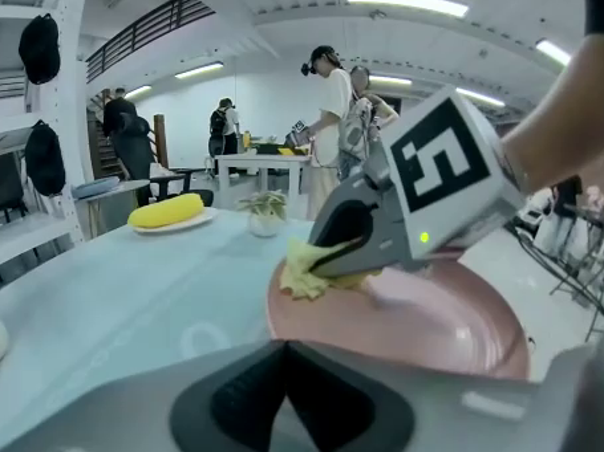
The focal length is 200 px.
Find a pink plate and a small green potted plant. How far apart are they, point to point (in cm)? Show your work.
Pink plate: pixel (442, 318), depth ≈ 16.9 cm
Small green potted plant: pixel (266, 208), depth ≈ 30.8 cm
Gap in the image plane ≈ 23.5 cm
Depth gap = 30.8 − 16.9 = 13.9 cm
Distance = √(gap in the image plane² + depth gap²) = √(23.5² + 13.9²) = 27.3 cm
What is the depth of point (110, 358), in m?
0.125
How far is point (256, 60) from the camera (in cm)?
319.9
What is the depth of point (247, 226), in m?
0.391
